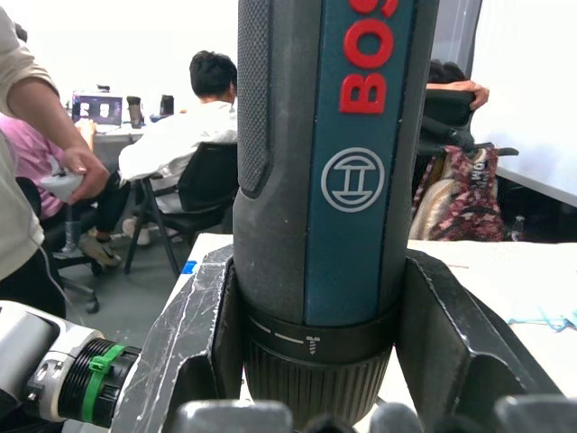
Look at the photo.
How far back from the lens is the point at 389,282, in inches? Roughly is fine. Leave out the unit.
3

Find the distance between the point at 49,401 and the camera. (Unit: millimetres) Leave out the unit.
228

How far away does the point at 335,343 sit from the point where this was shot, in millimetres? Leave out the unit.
72

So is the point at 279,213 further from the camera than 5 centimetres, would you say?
yes

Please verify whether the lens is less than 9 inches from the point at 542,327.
no

